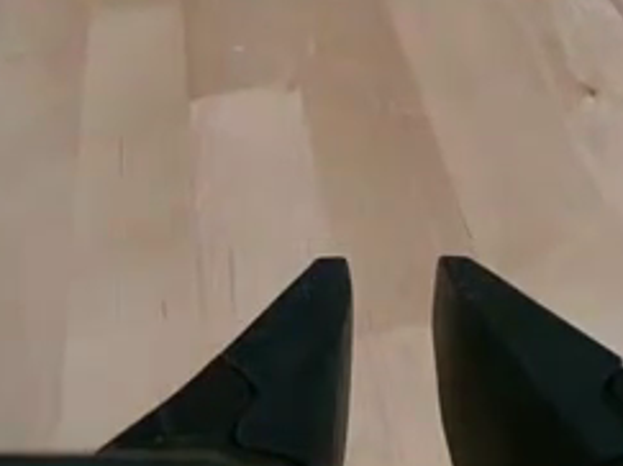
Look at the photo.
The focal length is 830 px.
### Is point (357, 303) more in the foreground than point (534, 52)?
(A) No
(B) Yes
(B)

### Give me the range from the camera to point (478, 244).
(A) 0.284 m
(B) 0.159 m
(C) 0.050 m
(D) 0.089 m
(A)

### Tell me if point (311, 14) is beyond 0.7 m from the camera.
(A) Yes
(B) No
(B)

### Please report the distance between the lens and point (598, 213).
(A) 0.285 m
(B) 0.168 m
(C) 0.485 m
(D) 0.099 m
(A)

### Please report the distance between the lens and point (590, 142).
(A) 0.174 m
(B) 0.306 m
(B)

### Say the depth of point (380, 149).
(A) 0.622 m
(B) 1.211 m
(C) 2.358 m
(D) 0.319 m
(D)

### Quick check: how far is point (380, 149) from point (534, 52)?
(A) 0.149 m
(B) 0.083 m
(B)

